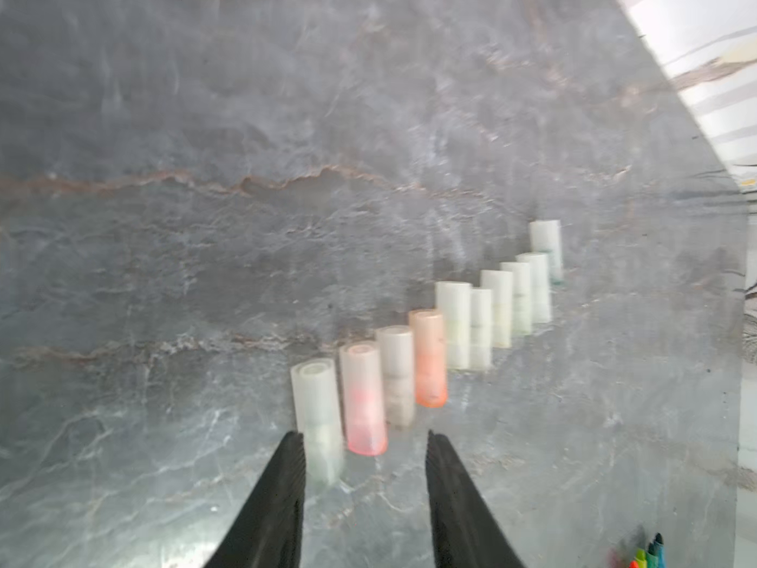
Input: What's the along-axis gap between the gripper tips and the caps?
Output: ~2.1 inches
Input: Do you need to move left to be aligned with the caps? (Y/N)
Output: N
